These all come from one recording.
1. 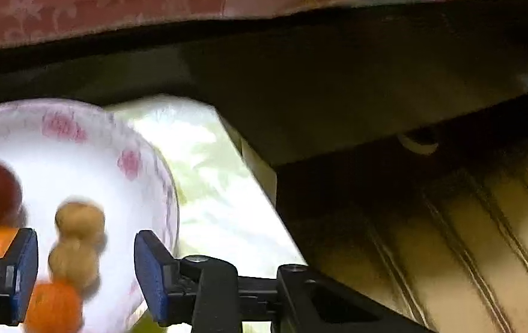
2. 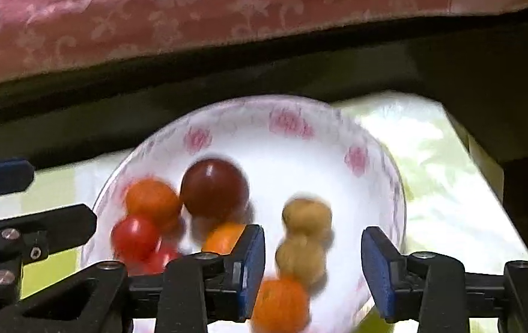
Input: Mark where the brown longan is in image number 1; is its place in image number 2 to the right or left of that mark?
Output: Right
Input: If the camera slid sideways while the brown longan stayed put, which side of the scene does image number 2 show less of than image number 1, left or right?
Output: Right
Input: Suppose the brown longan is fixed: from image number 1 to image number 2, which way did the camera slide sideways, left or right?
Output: Left
